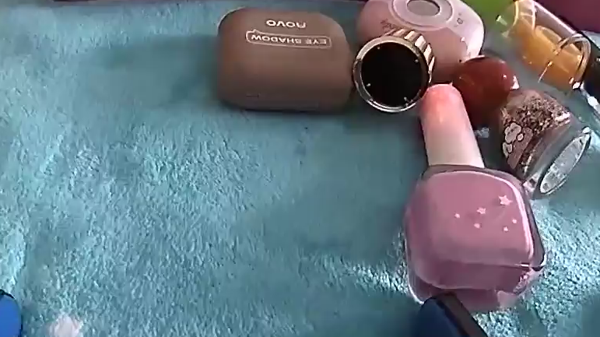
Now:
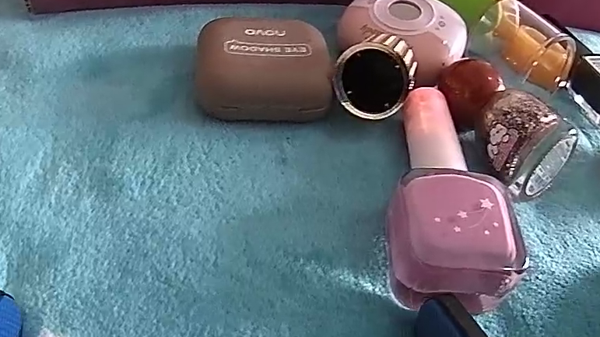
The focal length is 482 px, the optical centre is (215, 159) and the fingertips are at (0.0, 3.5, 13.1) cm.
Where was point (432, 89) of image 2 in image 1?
[448, 85]
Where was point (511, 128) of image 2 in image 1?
[525, 127]
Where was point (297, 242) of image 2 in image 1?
[315, 232]
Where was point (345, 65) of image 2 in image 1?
[365, 58]
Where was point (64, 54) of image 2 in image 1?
[85, 40]
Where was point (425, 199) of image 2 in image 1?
[445, 195]
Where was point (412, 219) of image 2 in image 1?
[432, 214]
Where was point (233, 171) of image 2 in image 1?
[252, 160]
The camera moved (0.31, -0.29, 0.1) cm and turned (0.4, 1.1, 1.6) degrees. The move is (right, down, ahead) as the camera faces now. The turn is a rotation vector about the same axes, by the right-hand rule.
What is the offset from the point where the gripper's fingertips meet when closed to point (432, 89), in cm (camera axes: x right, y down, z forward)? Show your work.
Same point in image 1: (448, 85)
Lens distortion: too large to triangulate
Depth by eye ≈ 15.5 cm
Right of the camera ≈ 7.6 cm
Down from the camera ≈ -2.5 cm
From the fingertips = (right, down, depth) − fingertips = (7.6, -2.5, 15.5) − (0.0, 3.5, 13.1) = (7.6, -6.0, 2.4) cm
Is that point where the fingertips would close? no
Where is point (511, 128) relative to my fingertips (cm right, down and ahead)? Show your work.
Same point in image 1: (525, 127)
Lens distortion: too large to triangulate
Depth by eye ≈ 13.3 cm
Right of the camera ≈ 9.5 cm
Down from the camera ≈ -1.0 cm
From the fingertips = (right, down, depth) − fingertips = (9.5, -1.0, 13.3) − (0.0, 3.5, 13.1) = (9.5, -4.5, 0.2) cm
Is that point where the fingertips would close? no
